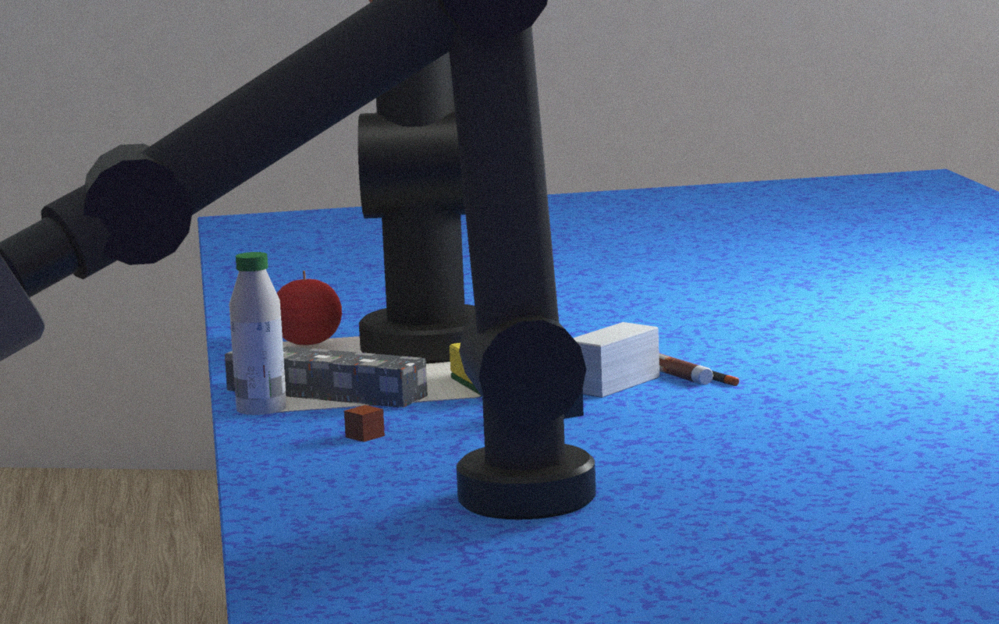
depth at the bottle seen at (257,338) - 2.11 m.
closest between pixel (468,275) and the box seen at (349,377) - The box seen at (349,377).
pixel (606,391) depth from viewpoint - 2.15 m.
